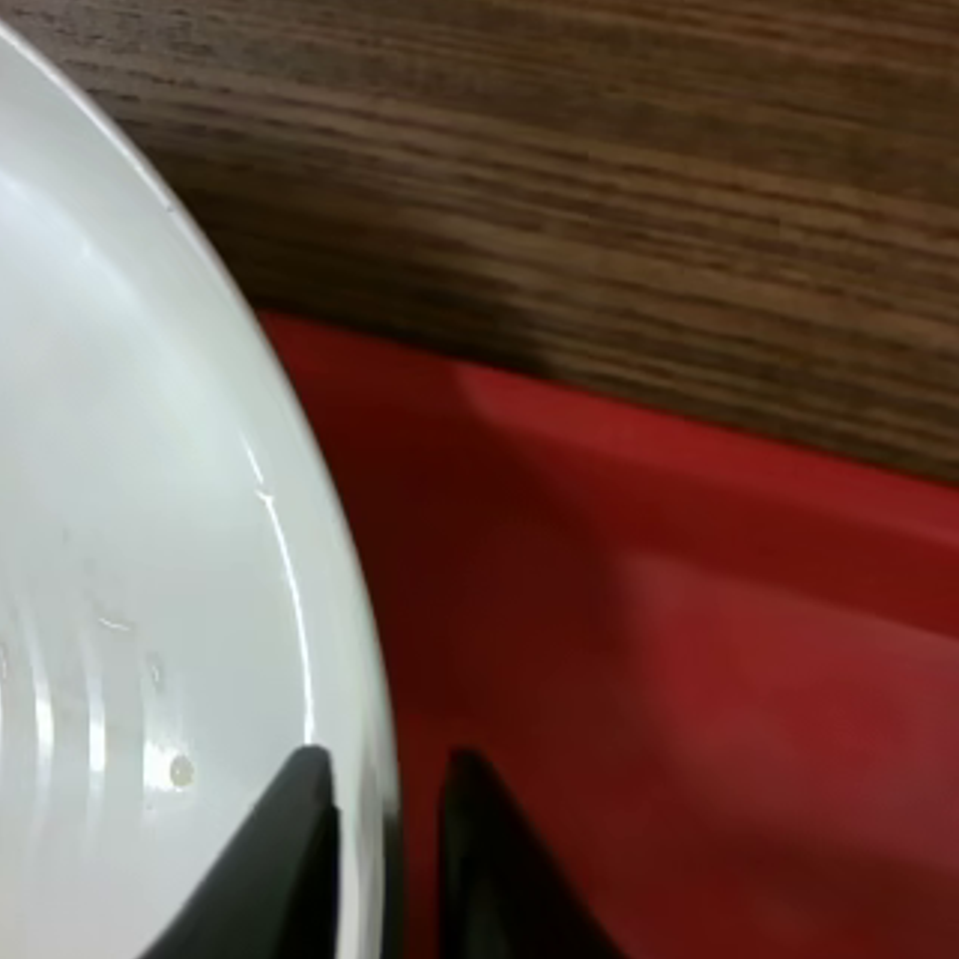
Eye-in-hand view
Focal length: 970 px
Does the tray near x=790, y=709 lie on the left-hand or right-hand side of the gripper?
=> Right.
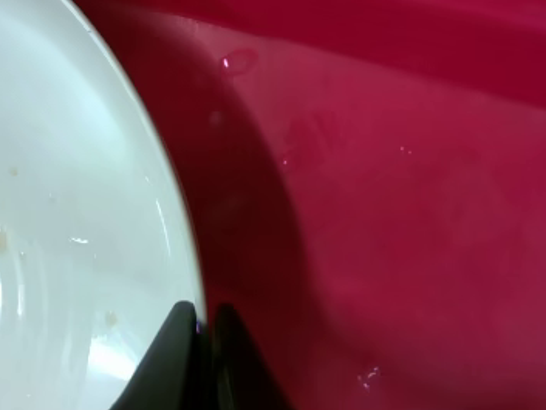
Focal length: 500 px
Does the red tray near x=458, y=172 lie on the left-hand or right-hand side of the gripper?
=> Right.
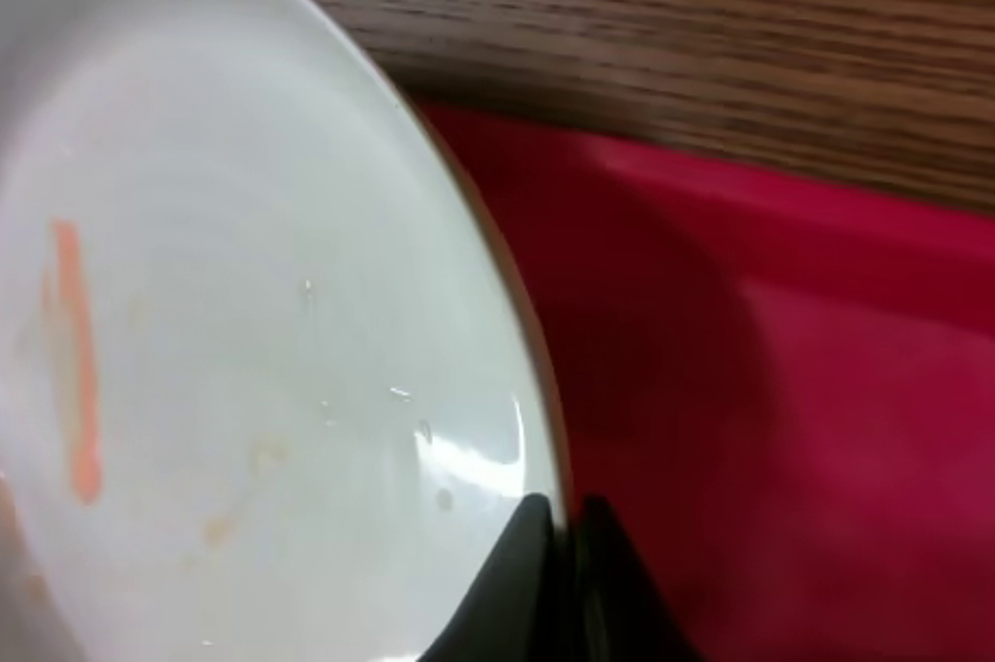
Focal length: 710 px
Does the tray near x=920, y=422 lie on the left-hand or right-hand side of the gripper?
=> Right.
